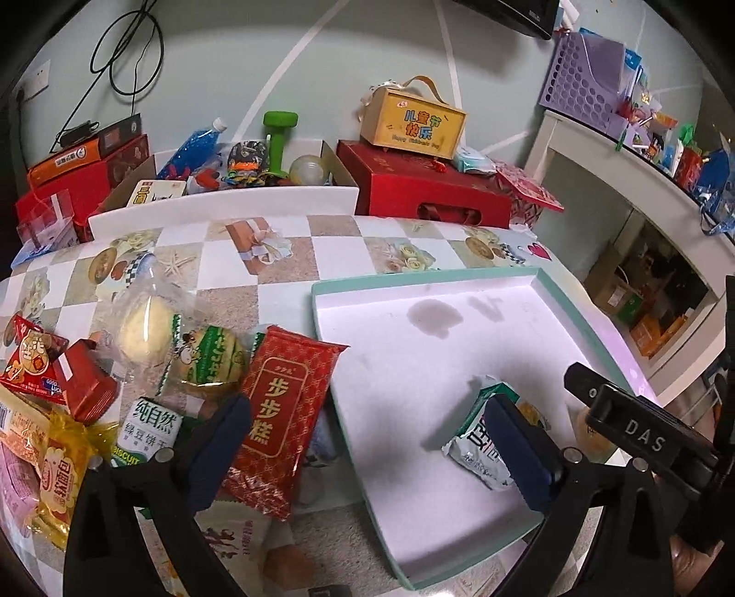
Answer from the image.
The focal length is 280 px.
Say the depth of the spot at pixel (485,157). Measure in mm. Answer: 550 mm
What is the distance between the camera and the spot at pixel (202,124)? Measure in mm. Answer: 434 mm
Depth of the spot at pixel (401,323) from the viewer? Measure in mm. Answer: 253 mm
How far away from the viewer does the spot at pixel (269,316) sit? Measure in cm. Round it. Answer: 24 cm
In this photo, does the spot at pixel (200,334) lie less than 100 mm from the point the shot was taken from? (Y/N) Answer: N
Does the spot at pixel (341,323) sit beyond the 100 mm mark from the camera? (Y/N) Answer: Y
